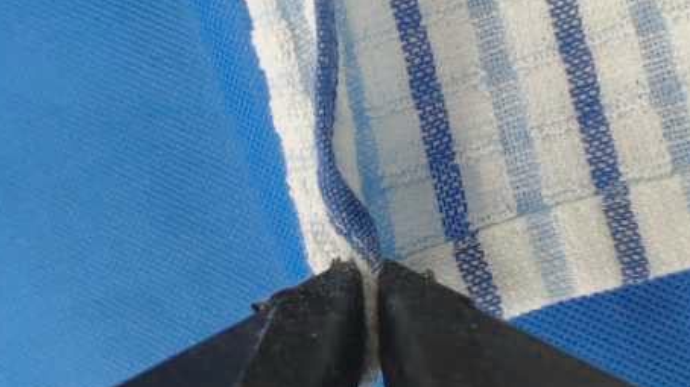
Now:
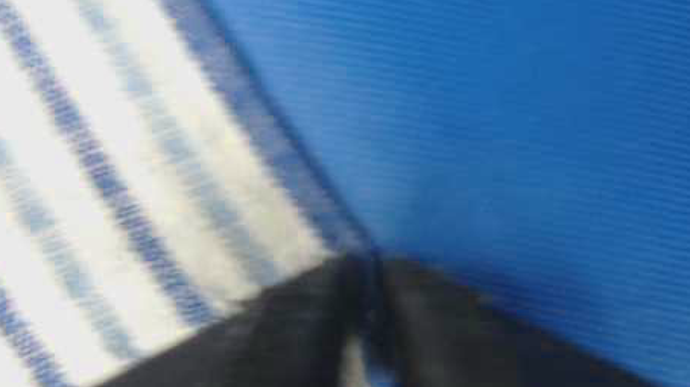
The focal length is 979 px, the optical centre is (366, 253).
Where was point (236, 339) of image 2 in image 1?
on the gripper
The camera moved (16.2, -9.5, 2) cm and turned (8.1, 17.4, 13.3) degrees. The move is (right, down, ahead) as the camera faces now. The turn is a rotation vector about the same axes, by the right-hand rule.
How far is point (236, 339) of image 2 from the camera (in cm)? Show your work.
Same point in image 1: it moves with the camera, so can't triangulate
Estimated depth ≈ 11.0 cm
